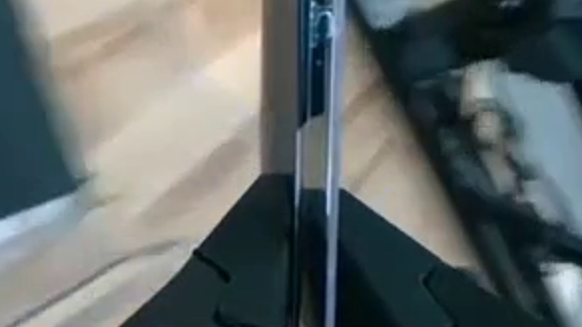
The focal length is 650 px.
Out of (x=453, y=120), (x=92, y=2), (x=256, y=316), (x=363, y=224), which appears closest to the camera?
(x=256, y=316)

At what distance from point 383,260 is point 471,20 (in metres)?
0.464

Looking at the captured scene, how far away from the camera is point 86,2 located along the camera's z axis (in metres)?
0.380

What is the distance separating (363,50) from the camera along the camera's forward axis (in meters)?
0.555

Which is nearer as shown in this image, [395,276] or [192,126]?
[395,276]

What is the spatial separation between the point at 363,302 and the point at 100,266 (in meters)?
0.302

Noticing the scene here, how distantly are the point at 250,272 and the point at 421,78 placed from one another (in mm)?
508

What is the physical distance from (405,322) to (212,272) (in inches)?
0.85

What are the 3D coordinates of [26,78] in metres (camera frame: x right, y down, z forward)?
(-0.144, -0.046, 0.339)

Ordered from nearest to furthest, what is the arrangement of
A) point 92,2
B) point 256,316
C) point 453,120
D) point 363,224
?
point 256,316
point 363,224
point 92,2
point 453,120

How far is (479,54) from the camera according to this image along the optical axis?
50.7cm

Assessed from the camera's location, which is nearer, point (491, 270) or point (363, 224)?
point (363, 224)

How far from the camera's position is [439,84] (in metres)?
0.570

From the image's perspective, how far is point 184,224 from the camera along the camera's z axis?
0.402m

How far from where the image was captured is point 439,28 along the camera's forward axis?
0.523 m

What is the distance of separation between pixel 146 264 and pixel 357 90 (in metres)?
0.241

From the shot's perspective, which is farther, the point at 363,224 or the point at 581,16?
the point at 581,16

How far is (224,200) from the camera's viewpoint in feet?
1.427

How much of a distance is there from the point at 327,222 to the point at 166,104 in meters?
0.341

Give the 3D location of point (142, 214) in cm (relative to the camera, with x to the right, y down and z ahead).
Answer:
(-8.8, 2.9, 38.0)

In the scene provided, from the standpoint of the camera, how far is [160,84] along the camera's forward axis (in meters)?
0.413

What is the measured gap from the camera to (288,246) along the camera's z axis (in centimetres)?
8.2

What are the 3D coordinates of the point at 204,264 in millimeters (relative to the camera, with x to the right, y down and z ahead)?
(-10, 11, 74)
